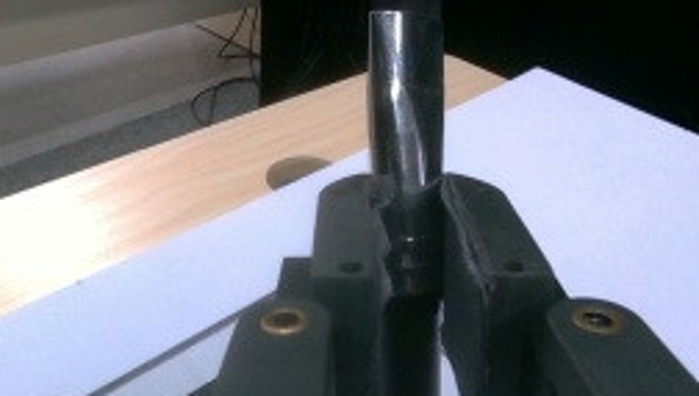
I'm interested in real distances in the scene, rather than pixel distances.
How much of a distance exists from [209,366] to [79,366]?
0.045 meters

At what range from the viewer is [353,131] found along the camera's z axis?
0.421 metres

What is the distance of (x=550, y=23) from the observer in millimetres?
1001

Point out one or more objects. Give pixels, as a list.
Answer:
- brush (406, 117)

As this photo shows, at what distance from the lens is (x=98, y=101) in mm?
1611

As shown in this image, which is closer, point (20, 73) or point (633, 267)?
point (633, 267)

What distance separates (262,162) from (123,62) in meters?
1.539

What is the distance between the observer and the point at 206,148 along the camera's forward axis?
381 millimetres

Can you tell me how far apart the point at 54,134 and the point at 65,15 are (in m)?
0.346

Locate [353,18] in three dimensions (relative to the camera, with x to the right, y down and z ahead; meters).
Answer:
(0.010, -0.410, 1.361)

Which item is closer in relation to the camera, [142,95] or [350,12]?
[350,12]

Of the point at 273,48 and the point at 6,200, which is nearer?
the point at 6,200

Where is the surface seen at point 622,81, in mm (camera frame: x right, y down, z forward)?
(428, -183, 937)

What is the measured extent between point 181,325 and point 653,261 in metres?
0.235

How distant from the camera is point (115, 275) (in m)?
0.252

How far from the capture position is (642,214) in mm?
343

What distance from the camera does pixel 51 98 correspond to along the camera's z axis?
1584mm

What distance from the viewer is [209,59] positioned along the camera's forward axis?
189.3 cm
